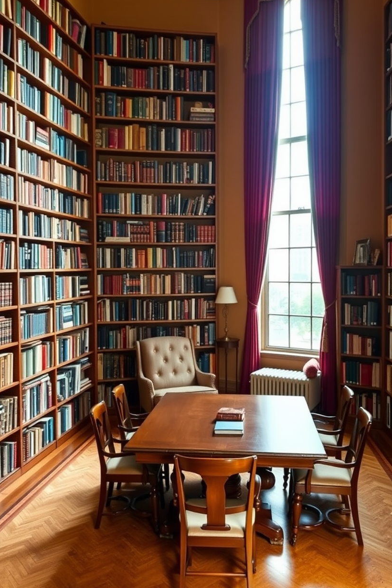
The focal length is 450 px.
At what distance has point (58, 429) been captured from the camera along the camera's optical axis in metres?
4.39

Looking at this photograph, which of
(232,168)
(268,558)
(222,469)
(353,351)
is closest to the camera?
(222,469)

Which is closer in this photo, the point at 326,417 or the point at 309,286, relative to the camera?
the point at 326,417

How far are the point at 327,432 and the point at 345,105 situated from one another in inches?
140

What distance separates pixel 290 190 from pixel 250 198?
0.51m

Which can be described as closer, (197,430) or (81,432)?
(197,430)

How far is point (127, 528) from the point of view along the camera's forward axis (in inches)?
123

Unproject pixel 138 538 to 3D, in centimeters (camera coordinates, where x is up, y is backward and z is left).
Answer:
(-160, -301, 38)

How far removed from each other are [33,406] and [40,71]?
3006mm

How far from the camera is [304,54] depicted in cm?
498

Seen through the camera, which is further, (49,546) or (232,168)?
(232,168)

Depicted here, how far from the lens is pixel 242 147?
5472mm

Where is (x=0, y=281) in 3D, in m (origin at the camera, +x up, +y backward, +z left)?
(0.11, -3.64, 1.56)

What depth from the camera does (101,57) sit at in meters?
4.98

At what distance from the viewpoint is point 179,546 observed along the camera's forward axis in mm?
2896

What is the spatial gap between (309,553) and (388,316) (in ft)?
8.16

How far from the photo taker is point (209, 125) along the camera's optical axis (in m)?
5.41

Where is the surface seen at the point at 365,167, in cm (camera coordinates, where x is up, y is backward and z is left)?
(140, -482, -187)

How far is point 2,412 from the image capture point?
11.4ft

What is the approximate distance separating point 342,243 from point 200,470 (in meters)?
3.55

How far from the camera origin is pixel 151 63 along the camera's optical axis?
516cm

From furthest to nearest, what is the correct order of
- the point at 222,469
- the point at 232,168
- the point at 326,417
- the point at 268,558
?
the point at 232,168, the point at 326,417, the point at 268,558, the point at 222,469

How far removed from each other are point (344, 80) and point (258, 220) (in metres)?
1.81
